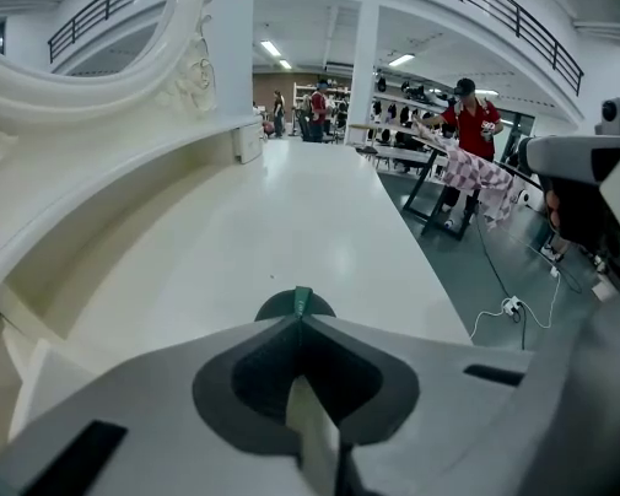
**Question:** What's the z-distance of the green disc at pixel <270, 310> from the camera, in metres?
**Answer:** 0.136 m.

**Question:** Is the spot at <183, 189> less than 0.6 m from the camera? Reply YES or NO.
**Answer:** YES

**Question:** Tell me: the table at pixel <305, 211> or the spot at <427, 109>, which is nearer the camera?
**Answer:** Going with the table at pixel <305, 211>.

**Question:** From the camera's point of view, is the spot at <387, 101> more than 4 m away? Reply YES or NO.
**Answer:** NO

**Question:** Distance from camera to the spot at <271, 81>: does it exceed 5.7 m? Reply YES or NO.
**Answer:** NO

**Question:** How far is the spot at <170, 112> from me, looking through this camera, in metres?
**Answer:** The spot at <170, 112> sits about 0.225 m away.

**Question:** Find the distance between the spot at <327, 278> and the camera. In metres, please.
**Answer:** The spot at <327, 278> sits about 0.155 m away.

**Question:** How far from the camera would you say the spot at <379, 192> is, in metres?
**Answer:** Around 0.298 m.

